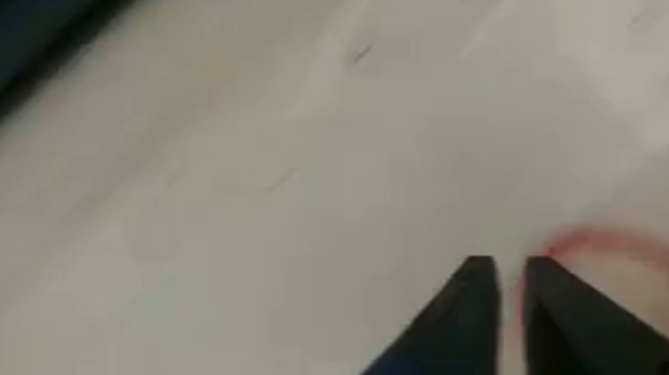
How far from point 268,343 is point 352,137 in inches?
1.83

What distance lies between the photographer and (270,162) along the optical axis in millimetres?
154

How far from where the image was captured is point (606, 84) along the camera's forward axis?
140 mm

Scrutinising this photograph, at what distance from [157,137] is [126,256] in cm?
2.6

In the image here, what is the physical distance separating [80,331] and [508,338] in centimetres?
9.2

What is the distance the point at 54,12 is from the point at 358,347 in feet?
0.308

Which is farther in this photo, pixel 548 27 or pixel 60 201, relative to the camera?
pixel 60 201

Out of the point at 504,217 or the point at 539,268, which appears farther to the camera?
the point at 504,217

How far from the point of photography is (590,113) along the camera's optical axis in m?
0.140

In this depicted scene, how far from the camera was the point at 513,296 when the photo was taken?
143 millimetres

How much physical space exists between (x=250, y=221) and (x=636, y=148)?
0.268ft

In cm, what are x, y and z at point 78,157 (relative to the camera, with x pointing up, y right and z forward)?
(0.7, -5.5, 16.3)

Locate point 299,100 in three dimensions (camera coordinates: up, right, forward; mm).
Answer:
(18, -7, 153)

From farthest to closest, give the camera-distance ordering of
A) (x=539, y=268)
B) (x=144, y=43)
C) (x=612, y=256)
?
(x=144, y=43) > (x=612, y=256) > (x=539, y=268)

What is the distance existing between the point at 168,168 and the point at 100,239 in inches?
0.85

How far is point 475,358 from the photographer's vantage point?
0.236 feet

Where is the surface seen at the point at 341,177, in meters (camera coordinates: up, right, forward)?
(0.002, 0.002, 0.151)

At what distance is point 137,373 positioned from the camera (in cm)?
15.9

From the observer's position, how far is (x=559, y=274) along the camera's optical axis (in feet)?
0.313

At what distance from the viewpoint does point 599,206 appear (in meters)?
0.140

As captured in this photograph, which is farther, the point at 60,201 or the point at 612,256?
the point at 60,201

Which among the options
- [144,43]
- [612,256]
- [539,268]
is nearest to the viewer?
[539,268]

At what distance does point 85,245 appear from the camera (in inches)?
6.38
